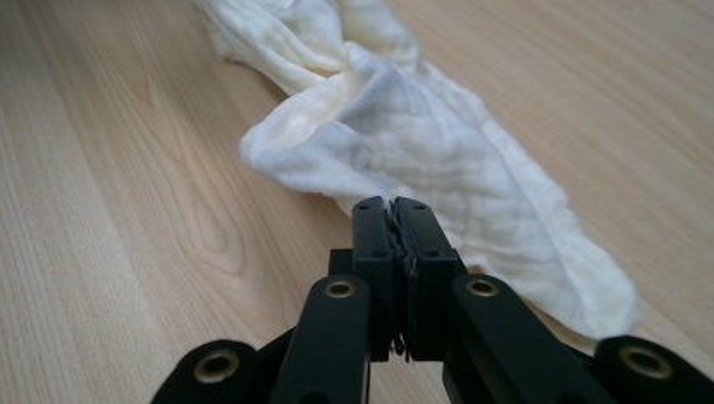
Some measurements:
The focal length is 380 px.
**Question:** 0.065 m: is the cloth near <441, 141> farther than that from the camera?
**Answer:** yes

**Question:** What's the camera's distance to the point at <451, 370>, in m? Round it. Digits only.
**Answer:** 0.07

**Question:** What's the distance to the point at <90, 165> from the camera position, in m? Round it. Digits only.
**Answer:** 0.18

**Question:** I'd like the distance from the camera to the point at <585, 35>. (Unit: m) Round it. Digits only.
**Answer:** 0.24

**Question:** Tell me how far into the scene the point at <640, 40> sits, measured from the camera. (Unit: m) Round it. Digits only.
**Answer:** 0.23

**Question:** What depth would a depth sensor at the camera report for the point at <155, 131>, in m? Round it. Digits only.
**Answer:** 0.19

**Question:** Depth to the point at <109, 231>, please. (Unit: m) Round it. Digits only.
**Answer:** 0.16

